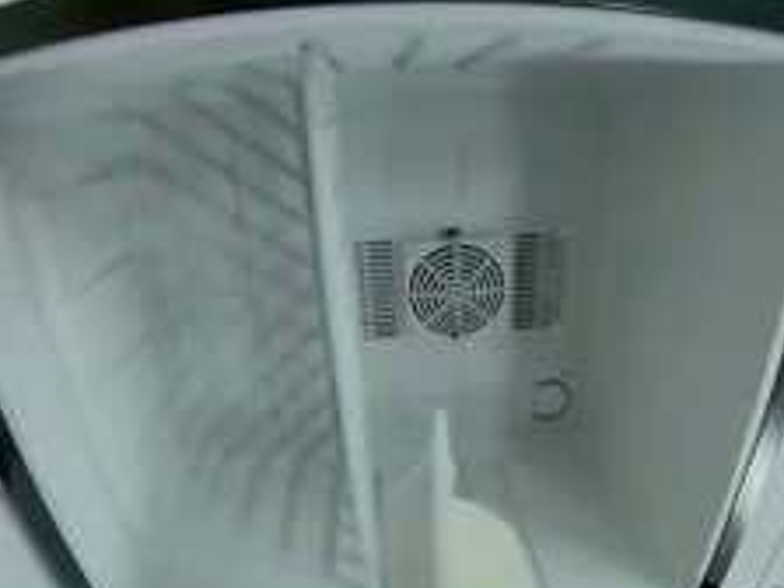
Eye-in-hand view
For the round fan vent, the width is eight centimetres.
